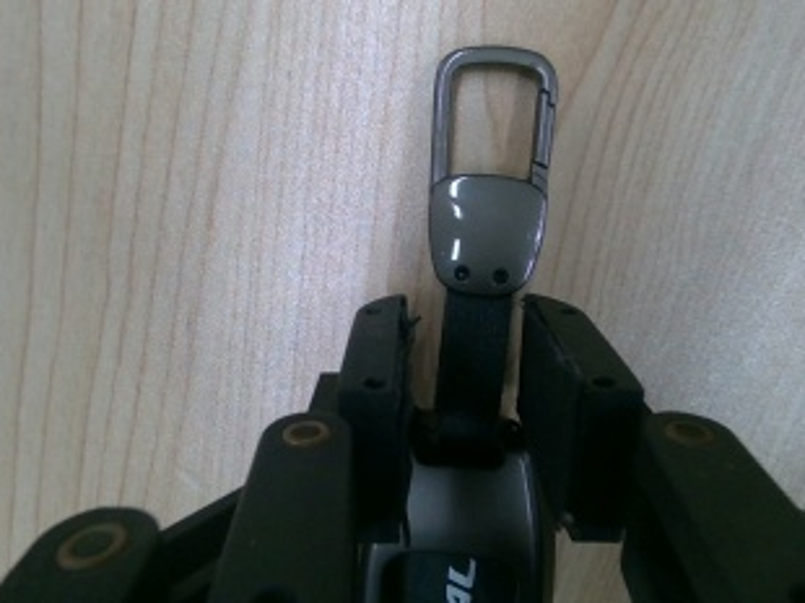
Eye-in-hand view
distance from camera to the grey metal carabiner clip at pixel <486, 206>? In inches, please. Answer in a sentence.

From the viewpoint of this photo, the grey metal carabiner clip at pixel <486, 206> is 3.4 in away.

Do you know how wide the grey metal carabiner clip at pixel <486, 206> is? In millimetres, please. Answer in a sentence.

Edge to edge, the grey metal carabiner clip at pixel <486, 206> spans 20 mm.

